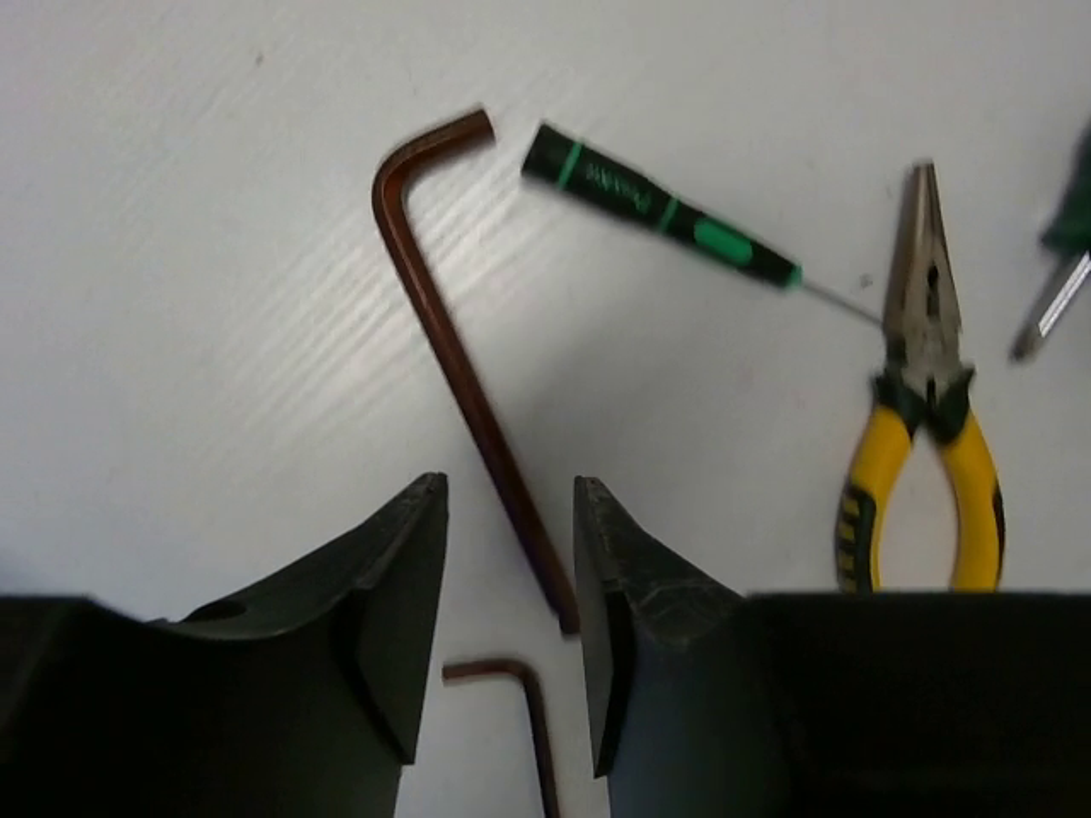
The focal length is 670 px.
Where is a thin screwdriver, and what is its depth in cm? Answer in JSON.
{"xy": [577, 169], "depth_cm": 20.6}
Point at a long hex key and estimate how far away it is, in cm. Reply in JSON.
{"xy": [467, 132], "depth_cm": 21.4}
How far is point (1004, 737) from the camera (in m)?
0.030
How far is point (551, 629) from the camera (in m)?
0.245
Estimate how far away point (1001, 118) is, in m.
0.223
